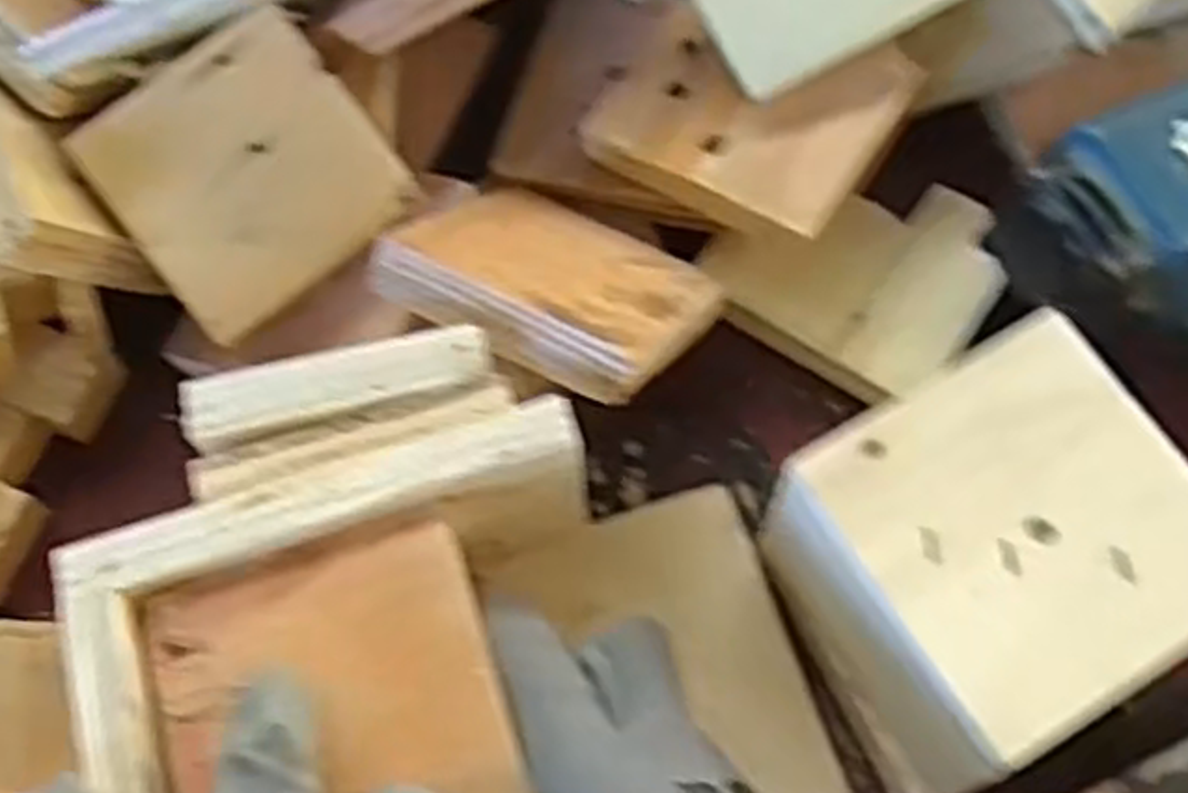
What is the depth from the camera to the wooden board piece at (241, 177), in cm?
43.3
